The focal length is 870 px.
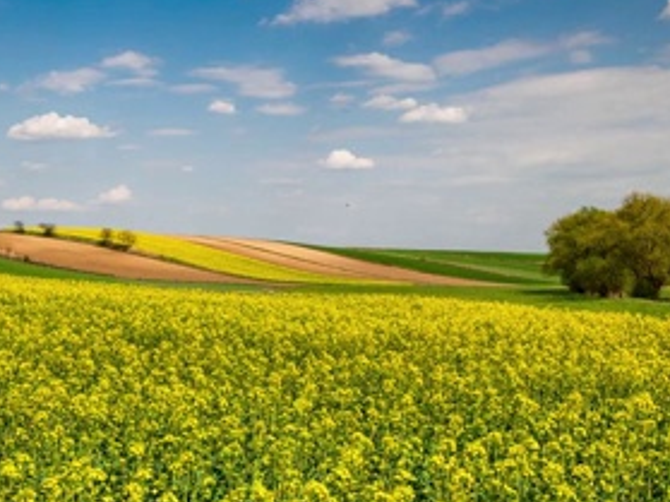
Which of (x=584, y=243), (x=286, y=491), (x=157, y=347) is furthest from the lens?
(x=584, y=243)

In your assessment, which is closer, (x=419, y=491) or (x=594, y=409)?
(x=419, y=491)

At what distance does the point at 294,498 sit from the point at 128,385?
31.7ft

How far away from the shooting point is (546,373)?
22419 mm

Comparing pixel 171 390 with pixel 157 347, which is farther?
pixel 157 347

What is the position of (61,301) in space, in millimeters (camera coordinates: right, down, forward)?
(-10825, 1993, 33788)

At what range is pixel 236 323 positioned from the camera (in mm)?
29585

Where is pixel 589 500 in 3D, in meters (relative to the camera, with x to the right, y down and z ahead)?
(3.42, 3.37, 12.32)

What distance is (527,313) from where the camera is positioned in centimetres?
3715

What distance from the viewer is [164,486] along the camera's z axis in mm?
12223

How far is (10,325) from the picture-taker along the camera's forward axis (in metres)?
26.4

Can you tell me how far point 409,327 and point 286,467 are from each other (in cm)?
1705

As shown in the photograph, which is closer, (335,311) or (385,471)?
(385,471)

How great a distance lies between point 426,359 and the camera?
79.6 ft

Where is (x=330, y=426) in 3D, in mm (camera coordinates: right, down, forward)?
(-107, 2874, 14537)

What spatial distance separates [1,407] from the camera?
16325 mm

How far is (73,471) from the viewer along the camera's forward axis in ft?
34.8

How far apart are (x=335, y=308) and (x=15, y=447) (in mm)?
21013

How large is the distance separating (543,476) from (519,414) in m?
5.41

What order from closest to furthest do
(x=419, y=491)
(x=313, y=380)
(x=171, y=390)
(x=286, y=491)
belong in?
(x=286, y=491) → (x=419, y=491) → (x=171, y=390) → (x=313, y=380)

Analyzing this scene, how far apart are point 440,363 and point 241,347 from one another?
546cm

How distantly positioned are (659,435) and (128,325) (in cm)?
1718

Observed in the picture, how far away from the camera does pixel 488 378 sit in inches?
822
